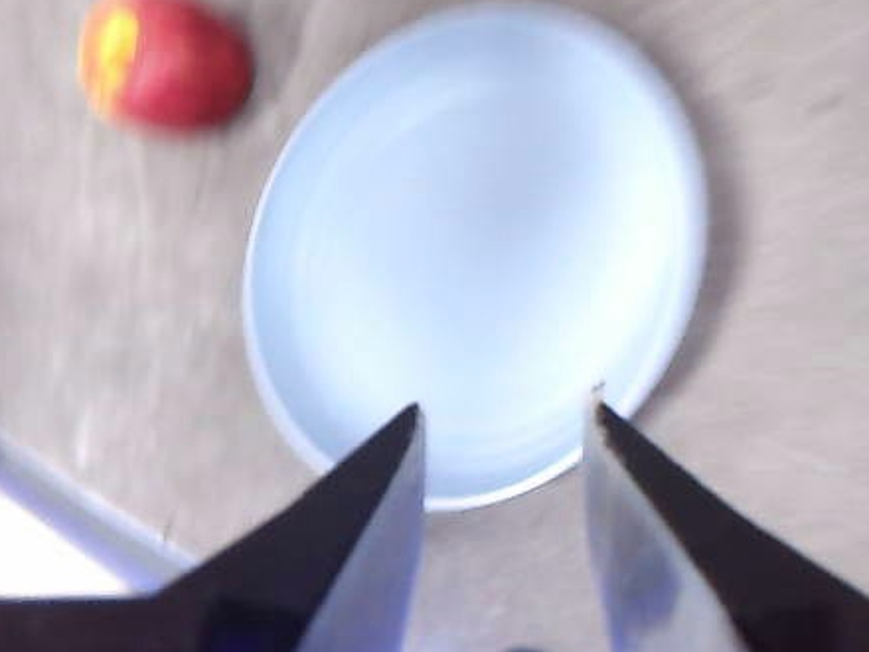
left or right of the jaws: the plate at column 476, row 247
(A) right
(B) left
(B) left
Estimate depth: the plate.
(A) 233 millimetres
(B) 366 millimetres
(B) 366 millimetres
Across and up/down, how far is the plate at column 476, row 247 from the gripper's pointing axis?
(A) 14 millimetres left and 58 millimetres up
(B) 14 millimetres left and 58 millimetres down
(B) 14 millimetres left and 58 millimetres down
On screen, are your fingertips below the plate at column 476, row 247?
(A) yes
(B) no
(A) yes
